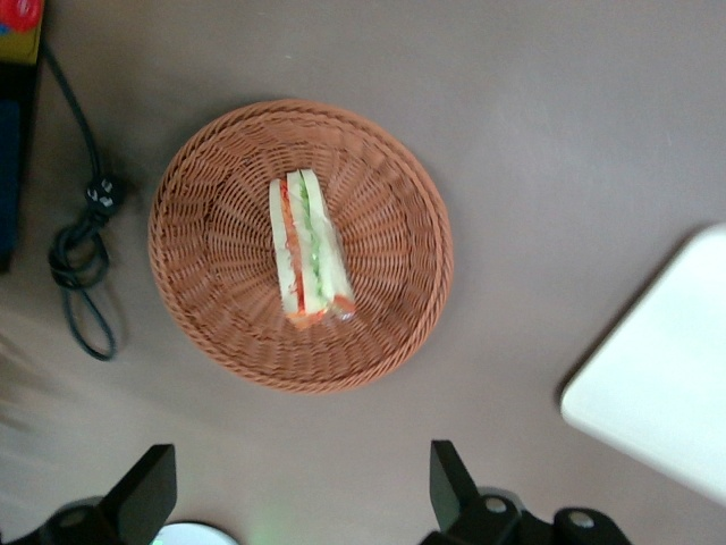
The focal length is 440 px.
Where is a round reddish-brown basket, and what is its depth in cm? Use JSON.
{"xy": [216, 227], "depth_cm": 45.8}
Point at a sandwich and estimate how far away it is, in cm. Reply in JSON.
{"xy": [306, 253], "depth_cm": 37.3}
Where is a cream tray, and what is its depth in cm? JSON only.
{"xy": [669, 397], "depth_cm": 51.2}
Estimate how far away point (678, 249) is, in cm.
45.3
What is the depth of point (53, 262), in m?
0.466
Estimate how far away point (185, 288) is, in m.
0.450
